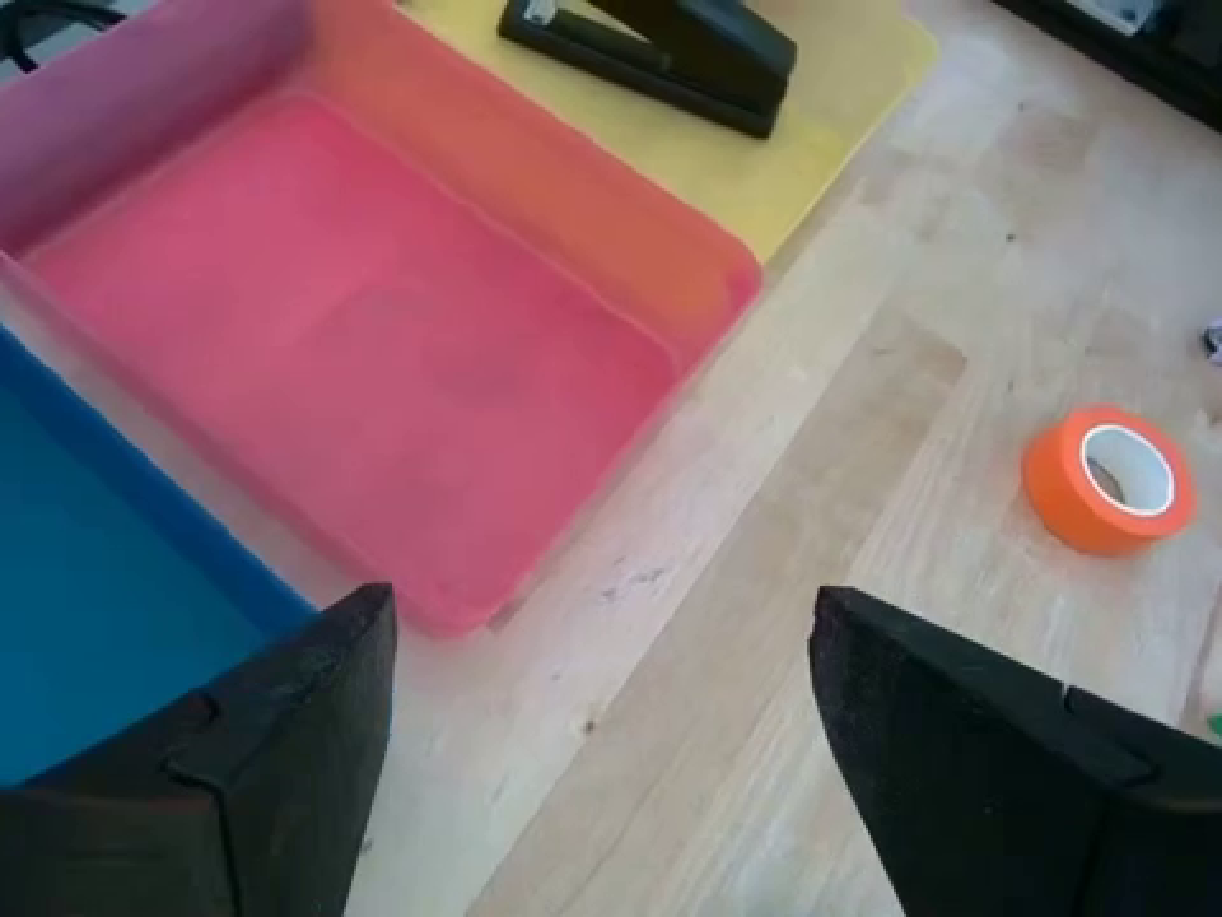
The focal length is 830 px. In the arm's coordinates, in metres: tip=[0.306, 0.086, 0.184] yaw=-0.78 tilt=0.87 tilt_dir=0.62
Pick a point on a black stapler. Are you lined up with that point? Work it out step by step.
Black stapler: at (709, 62)
Spot straight below the gripper: (447, 796)
Offset right in the picture ≈ 0.115 m
Offset up in the picture ≈ 0.346 m
Picture right, in the arm's axes = (cos(yaw), sin(yaw)) = (cos(-0.78), sin(-0.78)) = (0.711, -0.703)
Picture up, in the arm's axes = (-sin(yaw), cos(yaw)) = (0.703, 0.711)
Move = offset right × picture right + offset up × picture up = 0.115 × (0.711, -0.703) + 0.346 × (0.703, 0.711) = (0.325, 0.165) m
Target = tip + move = (0.306, 0.086) + (0.325, 0.165) = (0.631, 0.251) m
Length of the move = √(0.325² + 0.165²) = 0.364 m
Lined up (within 0.02 m)? 0.364 ≥ 0.02, so no
